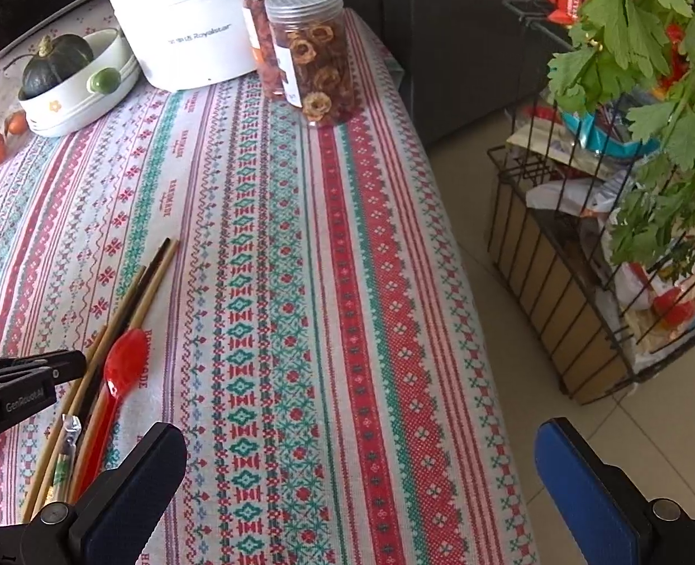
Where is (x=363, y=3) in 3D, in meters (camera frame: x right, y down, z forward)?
(0.020, -0.431, 0.530)

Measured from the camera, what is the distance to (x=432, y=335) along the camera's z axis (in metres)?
0.227

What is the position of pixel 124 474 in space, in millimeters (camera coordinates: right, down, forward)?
(-54, 45, 81)

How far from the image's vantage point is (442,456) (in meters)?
0.189

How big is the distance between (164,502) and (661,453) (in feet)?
2.092

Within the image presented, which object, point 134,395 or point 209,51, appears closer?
point 134,395

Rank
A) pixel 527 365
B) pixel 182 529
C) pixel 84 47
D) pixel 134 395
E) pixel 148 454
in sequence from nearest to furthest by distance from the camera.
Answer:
pixel 148 454 → pixel 182 529 → pixel 134 395 → pixel 84 47 → pixel 527 365

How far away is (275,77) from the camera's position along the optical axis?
0.353 metres

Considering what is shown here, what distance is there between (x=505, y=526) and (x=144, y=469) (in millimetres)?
169

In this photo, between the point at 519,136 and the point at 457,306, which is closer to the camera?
the point at 457,306

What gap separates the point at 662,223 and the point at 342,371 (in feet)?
0.619

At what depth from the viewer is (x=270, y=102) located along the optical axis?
38.0cm

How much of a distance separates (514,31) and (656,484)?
79.2 centimetres

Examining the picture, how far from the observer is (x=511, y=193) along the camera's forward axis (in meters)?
0.439

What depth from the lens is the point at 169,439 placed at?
10.0cm

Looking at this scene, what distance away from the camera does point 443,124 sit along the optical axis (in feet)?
2.269

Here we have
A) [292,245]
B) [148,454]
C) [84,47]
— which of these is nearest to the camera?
[148,454]

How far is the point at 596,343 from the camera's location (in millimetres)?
358

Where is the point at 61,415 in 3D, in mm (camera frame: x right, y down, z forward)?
(-196, 88, 222)

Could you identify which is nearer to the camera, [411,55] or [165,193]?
[165,193]

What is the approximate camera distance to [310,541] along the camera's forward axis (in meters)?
0.174

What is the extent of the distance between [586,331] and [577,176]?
15.7 centimetres

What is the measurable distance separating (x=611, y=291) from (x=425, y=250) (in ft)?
0.686
